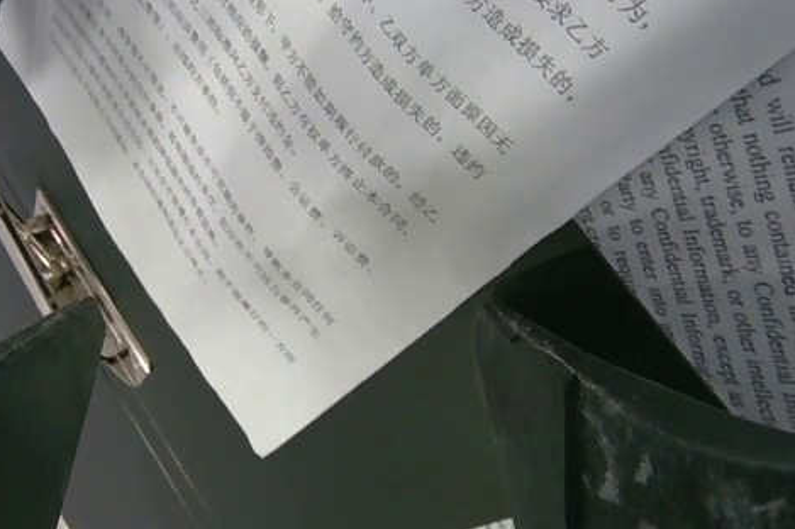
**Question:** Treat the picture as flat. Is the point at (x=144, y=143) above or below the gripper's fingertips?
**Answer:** above

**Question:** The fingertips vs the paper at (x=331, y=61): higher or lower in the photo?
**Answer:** lower

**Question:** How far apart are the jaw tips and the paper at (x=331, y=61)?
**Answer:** 6.2 cm

